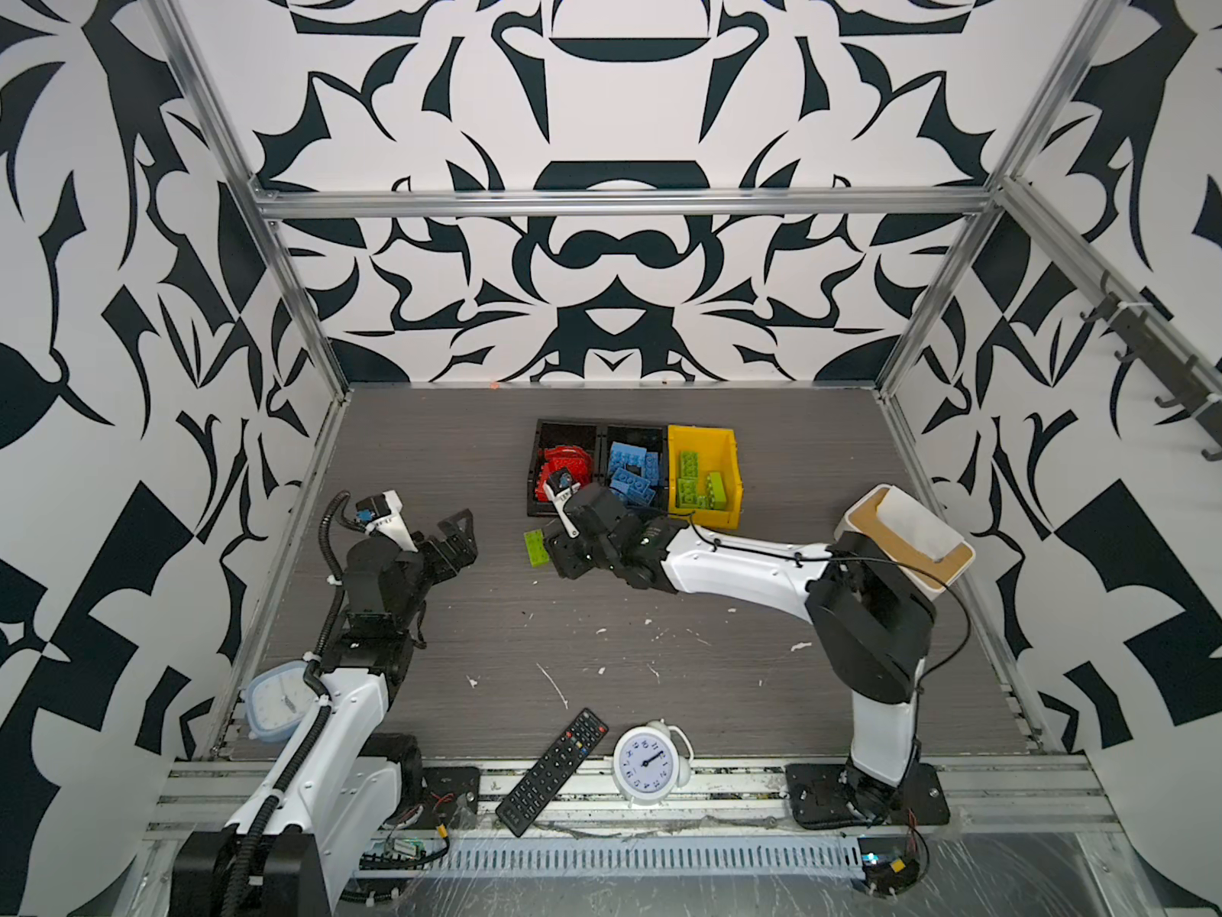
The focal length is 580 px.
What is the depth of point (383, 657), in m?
0.605
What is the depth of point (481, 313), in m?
1.143
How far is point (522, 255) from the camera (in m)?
1.054
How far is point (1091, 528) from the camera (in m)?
0.785
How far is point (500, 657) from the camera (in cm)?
88.4
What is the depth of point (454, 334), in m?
1.182
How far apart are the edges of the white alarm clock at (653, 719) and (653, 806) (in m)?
0.100
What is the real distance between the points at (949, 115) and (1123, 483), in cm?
58.0
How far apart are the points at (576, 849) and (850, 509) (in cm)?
65.8
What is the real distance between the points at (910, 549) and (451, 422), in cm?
89.6
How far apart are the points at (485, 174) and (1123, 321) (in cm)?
89.6
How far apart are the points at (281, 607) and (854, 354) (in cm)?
120.0
